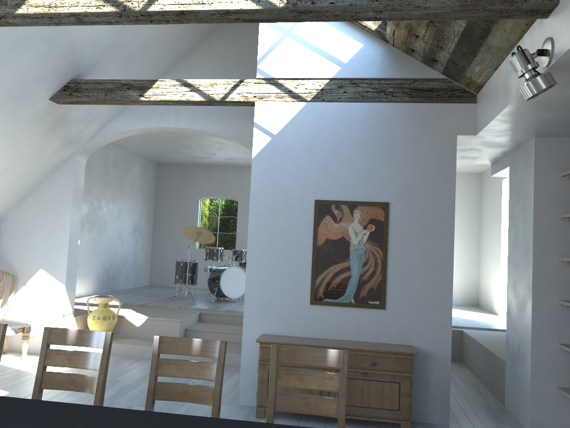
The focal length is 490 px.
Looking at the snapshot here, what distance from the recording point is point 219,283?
29.9 ft

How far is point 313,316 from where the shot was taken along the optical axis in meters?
4.90

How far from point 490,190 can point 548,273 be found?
5.92 metres

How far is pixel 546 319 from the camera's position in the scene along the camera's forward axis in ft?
15.1

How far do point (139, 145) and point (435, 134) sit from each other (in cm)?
661

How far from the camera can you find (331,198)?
496 cm

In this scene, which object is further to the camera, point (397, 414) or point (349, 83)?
point (349, 83)

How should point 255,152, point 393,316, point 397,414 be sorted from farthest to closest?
point 255,152
point 393,316
point 397,414

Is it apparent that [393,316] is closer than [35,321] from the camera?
Yes

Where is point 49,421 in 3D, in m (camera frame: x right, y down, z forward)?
(-1.09, 0.95, 2.28)

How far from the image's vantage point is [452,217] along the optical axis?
4.79 meters

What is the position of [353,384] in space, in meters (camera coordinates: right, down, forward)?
(0.62, 1.55, 4.47)

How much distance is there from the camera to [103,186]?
9541mm

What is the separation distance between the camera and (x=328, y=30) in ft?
16.7

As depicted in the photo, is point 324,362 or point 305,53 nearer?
point 324,362

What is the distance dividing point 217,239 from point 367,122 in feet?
24.4

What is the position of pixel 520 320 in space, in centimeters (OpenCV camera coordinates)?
(235, 106, 492)

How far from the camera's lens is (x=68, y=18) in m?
3.42

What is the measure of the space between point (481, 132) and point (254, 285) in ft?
8.72

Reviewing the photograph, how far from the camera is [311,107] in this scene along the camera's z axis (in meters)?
5.06

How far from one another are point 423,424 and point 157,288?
25.2ft

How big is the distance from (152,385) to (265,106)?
3.08m

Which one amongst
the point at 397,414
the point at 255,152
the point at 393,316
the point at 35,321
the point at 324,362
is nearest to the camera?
the point at 324,362
